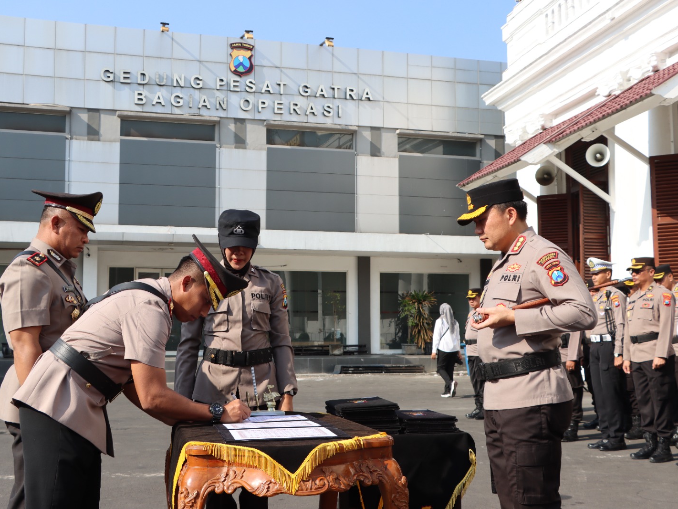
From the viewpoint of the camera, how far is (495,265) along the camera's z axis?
3766 mm

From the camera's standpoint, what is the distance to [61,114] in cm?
1946

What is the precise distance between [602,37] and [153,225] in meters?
12.4

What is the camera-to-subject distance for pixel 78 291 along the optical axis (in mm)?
3493

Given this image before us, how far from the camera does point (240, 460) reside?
2.60 meters

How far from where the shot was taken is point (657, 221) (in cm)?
1158

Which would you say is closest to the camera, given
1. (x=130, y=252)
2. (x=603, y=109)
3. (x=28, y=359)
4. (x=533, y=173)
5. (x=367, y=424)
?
(x=28, y=359)

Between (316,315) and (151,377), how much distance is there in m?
18.8

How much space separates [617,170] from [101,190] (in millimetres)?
13312

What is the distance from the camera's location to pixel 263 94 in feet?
67.5

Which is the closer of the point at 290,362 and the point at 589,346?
the point at 290,362

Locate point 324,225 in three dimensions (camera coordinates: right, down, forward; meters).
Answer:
(-0.43, -0.87, 20.97)

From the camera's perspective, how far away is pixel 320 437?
2748 millimetres

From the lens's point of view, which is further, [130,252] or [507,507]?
[130,252]

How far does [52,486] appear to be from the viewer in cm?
267

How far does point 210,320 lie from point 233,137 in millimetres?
16835

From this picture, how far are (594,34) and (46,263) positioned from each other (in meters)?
12.7

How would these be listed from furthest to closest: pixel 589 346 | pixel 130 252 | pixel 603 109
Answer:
pixel 130 252 → pixel 603 109 → pixel 589 346

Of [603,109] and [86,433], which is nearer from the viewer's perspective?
[86,433]

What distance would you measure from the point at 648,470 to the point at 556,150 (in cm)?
699

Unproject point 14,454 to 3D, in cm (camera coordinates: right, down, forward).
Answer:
(-141, 87, 306)

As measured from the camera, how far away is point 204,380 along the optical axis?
158 inches

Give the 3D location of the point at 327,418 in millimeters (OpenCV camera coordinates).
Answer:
(-56, 798, 3443)
